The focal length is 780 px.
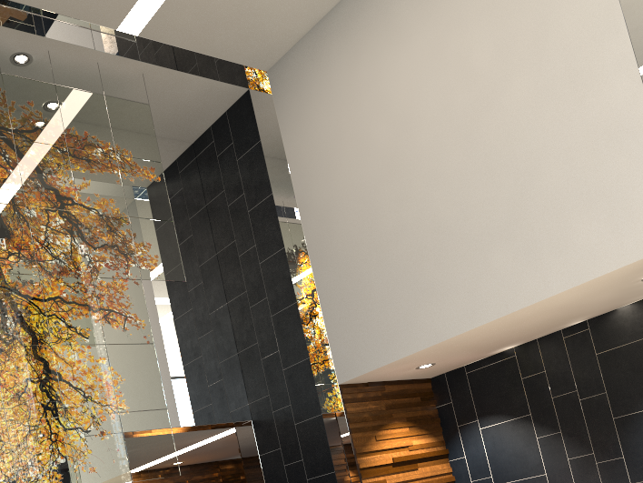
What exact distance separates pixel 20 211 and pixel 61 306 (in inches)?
31.3

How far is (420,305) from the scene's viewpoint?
6511 millimetres

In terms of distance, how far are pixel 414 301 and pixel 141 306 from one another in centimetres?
228

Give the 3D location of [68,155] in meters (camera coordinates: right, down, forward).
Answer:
(-2.09, -0.69, 6.77)

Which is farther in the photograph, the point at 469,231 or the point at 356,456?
the point at 356,456

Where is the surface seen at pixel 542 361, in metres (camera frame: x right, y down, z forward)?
(1.99, 1.07, 7.09)

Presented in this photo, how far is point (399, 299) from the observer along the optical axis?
668 centimetres

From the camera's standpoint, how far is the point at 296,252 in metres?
7.68

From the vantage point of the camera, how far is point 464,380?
7.67 metres

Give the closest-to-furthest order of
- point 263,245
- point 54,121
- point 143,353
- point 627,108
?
1. point 627,108
2. point 143,353
3. point 54,121
4. point 263,245

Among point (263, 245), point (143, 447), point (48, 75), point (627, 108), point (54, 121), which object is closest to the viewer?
point (627, 108)

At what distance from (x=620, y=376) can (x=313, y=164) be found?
10.8 feet

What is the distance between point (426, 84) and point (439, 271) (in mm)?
1462

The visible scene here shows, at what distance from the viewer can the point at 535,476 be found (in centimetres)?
699

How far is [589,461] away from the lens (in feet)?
21.8

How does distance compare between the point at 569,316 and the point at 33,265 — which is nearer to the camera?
the point at 33,265

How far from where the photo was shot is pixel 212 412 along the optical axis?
7.72 meters

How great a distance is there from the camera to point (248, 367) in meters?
8.11

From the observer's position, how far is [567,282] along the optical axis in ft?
18.3

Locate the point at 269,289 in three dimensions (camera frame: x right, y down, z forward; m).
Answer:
(-0.52, 0.48, 7.95)

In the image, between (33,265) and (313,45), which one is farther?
(313,45)

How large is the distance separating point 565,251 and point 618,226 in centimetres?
40

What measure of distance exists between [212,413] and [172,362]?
648 mm
